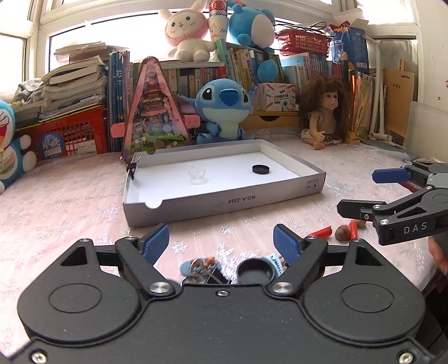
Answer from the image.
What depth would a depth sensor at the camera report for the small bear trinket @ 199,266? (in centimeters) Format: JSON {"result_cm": 17.3}
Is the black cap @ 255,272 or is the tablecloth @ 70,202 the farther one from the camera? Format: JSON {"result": "tablecloth"}
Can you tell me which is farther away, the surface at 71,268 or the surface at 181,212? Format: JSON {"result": "surface at 181,212"}
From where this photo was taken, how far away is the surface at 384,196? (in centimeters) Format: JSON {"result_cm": 29.5}
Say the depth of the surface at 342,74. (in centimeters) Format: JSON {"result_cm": 67.5}
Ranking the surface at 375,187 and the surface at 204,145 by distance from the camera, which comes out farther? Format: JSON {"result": "surface at 204,145"}
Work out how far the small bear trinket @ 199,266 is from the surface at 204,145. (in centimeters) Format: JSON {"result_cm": 32.4}
